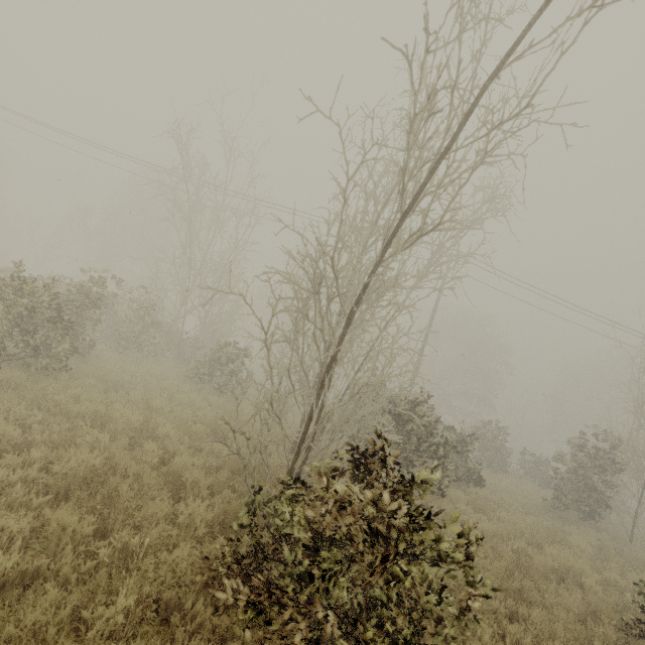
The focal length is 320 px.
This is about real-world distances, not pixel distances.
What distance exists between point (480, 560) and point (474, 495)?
14.9 ft

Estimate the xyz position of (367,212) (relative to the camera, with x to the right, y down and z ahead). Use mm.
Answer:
(1180, -2903, 8484)

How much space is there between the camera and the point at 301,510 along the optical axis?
3.05 m

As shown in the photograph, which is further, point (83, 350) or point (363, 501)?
point (83, 350)

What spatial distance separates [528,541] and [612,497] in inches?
279

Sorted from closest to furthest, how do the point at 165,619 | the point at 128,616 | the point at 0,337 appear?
the point at 128,616 < the point at 165,619 < the point at 0,337

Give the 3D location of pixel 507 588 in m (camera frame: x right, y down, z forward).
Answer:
(3.53, 5.07, 6.16)

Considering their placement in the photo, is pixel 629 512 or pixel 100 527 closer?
pixel 100 527

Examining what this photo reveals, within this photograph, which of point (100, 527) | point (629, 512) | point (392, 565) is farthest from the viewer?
point (629, 512)

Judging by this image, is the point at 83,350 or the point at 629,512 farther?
the point at 629,512

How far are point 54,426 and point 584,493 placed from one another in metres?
18.1

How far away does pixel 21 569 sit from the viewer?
323 centimetres

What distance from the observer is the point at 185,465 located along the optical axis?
5.96 m

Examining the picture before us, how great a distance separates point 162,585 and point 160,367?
1345 centimetres

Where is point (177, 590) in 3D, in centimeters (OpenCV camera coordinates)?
(-164, 304, 366)

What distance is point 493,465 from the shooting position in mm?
21984

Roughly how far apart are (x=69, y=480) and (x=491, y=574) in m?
7.80

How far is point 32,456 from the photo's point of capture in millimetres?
5137

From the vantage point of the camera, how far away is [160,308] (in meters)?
17.6

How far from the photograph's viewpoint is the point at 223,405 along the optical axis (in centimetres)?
1291

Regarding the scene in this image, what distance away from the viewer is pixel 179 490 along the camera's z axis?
595 cm

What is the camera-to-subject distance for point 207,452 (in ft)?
24.8
